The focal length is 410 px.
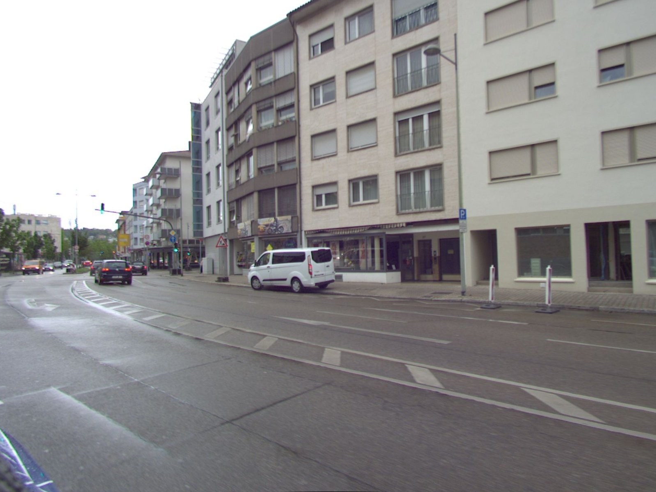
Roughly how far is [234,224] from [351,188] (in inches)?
482

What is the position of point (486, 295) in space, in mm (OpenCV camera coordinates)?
(5902, 1799, 15151)

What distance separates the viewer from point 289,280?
62.8 feet

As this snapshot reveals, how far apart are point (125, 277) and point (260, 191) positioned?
956cm

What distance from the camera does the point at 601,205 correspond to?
14.7 metres

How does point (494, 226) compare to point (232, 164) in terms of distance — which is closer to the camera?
point (494, 226)

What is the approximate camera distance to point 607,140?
14.7 meters

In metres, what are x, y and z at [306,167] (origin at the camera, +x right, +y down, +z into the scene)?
(-1.24, -4.54, 24.18)

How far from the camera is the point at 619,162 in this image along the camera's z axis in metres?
14.5

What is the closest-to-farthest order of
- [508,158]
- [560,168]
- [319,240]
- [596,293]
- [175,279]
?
1. [596,293]
2. [560,168]
3. [508,158]
4. [319,240]
5. [175,279]

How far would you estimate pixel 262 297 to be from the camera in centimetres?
1690

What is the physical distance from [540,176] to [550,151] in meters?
1.01

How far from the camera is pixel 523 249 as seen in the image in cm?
1662

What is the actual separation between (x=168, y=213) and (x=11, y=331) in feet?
170

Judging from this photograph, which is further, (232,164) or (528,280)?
(232,164)

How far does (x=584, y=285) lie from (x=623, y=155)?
474 centimetres

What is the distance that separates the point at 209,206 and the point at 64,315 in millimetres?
27692

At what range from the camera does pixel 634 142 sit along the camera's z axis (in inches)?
564

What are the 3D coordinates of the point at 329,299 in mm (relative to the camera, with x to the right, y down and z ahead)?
(58, 2015, 15889)

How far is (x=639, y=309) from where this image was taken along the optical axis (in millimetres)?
11468

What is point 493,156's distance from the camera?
1727cm

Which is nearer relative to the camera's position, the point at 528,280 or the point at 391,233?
the point at 528,280

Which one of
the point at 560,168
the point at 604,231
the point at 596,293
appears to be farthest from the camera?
the point at 604,231
